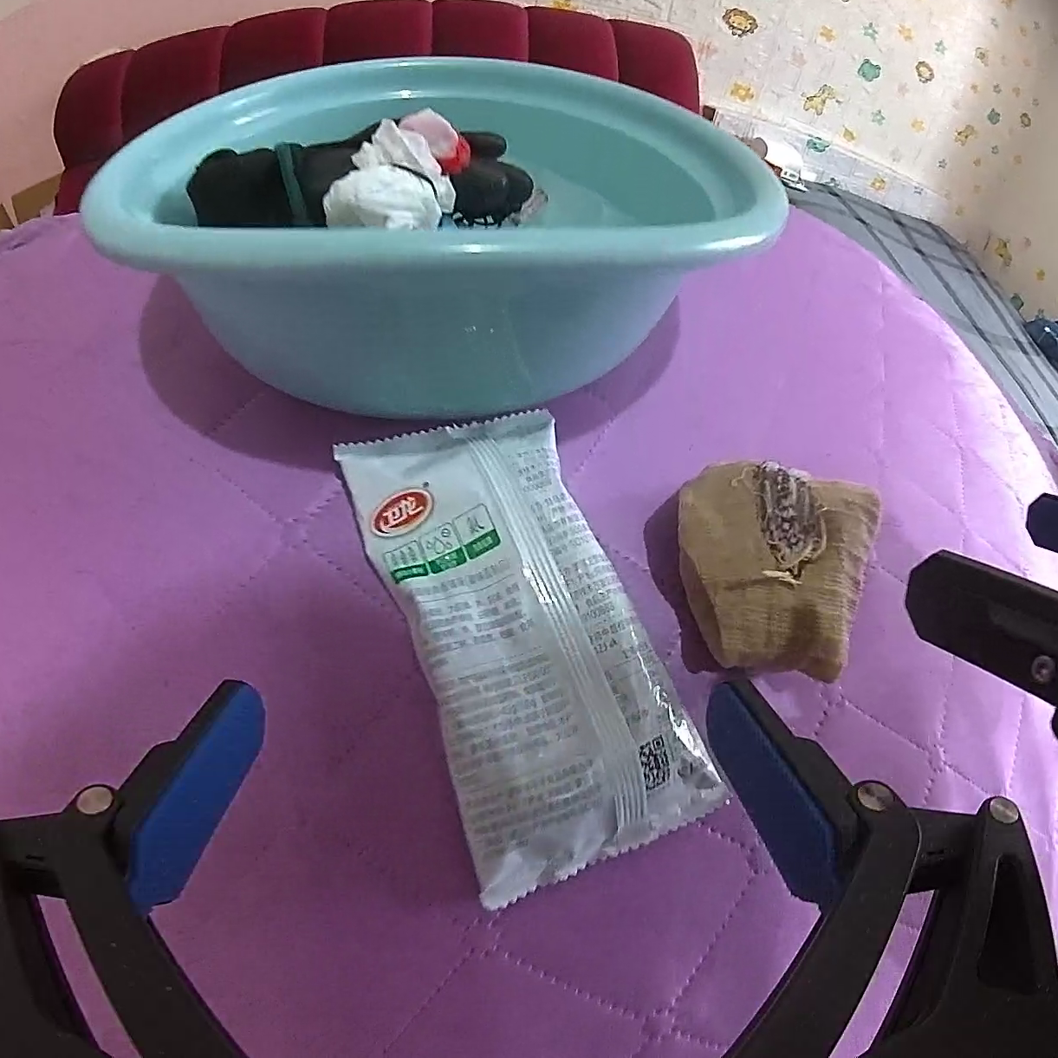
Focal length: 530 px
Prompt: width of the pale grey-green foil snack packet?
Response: 0.053 m

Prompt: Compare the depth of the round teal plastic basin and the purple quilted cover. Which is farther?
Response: the purple quilted cover

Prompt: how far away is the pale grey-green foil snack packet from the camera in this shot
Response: 0.123 m

